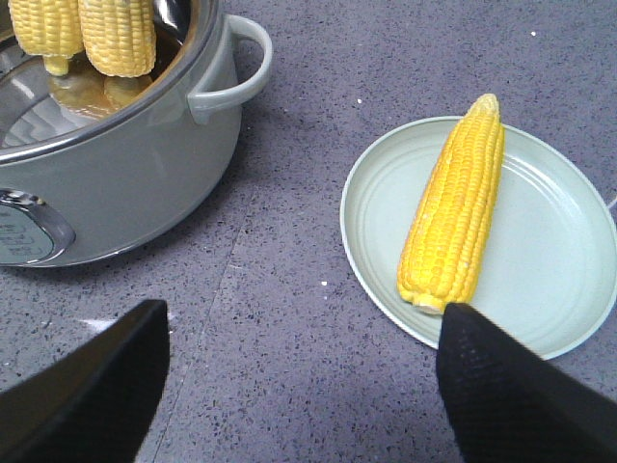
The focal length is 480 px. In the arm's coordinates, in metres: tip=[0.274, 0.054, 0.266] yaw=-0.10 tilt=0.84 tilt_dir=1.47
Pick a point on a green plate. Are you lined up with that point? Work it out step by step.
Green plate: pixel (547, 286)
Going straight down, the gripper lands at: (300, 413)
Offset right in the picture ≈ 0.173 m
Offset up in the picture ≈ 0.084 m
Picture right, in the arm's axes = (cos(yaw), sin(yaw)) = (cos(-0.10), sin(-0.10)) = (0.995, -0.100)
Picture up, in the arm's axes = (-sin(yaw), cos(yaw)) = (0.100, 0.995)
Move = offset right × picture right + offset up × picture up = 0.173 × (0.995, -0.100) + 0.084 × (0.100, 0.995) = (0.181, 0.066) m
Target = tip + move = (0.274, 0.054) + (0.181, 0.066) = (0.455, 0.120) m
Distance to move = √(0.181² + 0.066²) = 0.193 m
Lined up (within 0.02 m)? 0.193 ≥ 0.02, so no
